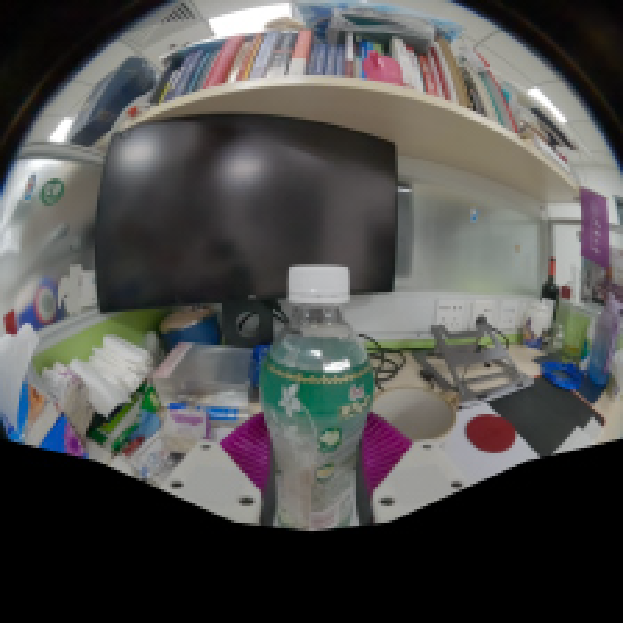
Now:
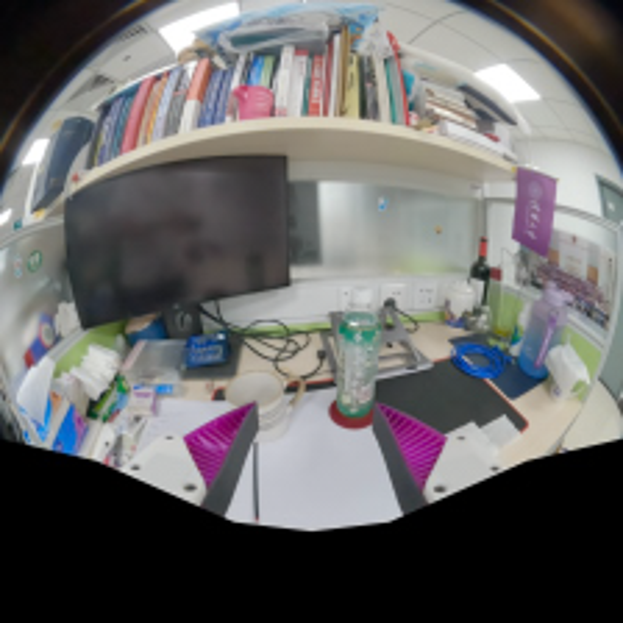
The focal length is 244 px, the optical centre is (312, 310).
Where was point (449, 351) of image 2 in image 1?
[538, 369]
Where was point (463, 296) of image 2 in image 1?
[541, 314]
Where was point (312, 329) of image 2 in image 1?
[403, 348]
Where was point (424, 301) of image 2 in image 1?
[506, 321]
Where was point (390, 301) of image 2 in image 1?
[482, 318]
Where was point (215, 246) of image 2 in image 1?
[314, 225]
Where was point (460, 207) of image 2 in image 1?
[531, 226]
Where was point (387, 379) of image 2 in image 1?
[500, 398]
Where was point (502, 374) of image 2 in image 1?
[581, 385]
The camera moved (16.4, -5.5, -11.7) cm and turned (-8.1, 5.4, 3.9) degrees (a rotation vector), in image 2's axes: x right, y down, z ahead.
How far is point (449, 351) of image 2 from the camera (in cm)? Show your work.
In image 1: (538, 369)
Lens distortion: too large to triangulate
Depth by eye ≈ 55.2 cm
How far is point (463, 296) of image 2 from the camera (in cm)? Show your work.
In image 1: (541, 314)
Lens distortion: too large to triangulate
Depth by eye ≈ 59.7 cm
